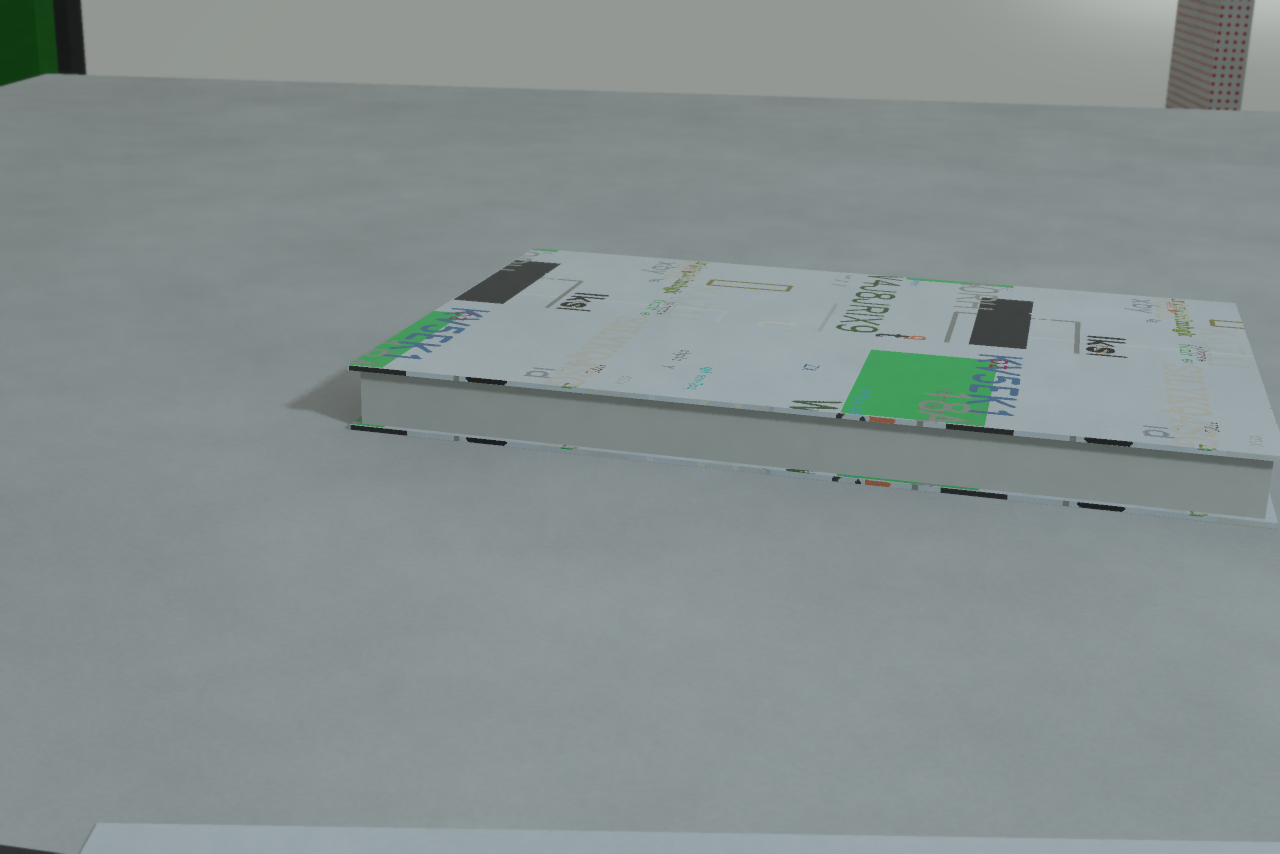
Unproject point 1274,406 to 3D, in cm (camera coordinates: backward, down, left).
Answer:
(-35.9, -0.4, -13.5)

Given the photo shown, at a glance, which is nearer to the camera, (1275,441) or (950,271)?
(1275,441)

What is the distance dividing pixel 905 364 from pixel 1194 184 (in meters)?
0.346

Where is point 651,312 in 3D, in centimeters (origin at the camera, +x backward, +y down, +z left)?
(-37.0, -2.5, -0.3)

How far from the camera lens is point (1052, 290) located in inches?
15.76

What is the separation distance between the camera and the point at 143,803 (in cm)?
19.5

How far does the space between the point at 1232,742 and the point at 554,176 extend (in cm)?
43.4

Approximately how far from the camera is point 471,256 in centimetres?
48.2

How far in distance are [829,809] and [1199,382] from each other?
165mm

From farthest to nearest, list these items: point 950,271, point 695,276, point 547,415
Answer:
point 950,271 > point 695,276 > point 547,415

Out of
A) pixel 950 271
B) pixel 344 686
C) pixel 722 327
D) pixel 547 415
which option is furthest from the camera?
pixel 950 271

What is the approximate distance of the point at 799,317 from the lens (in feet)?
1.211

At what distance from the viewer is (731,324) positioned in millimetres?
362

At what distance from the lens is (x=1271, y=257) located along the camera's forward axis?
1.668ft

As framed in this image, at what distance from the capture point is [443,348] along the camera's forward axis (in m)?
0.338

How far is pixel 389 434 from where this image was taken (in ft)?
1.070

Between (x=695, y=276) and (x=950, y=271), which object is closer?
(x=695, y=276)

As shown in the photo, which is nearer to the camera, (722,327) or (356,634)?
(356,634)

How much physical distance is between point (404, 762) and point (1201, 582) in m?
0.132

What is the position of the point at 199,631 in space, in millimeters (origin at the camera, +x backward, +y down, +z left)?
(-240, 29, 62)

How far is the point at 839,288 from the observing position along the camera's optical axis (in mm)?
397

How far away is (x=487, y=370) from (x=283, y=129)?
42.3 cm

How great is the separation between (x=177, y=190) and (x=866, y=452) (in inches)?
13.41
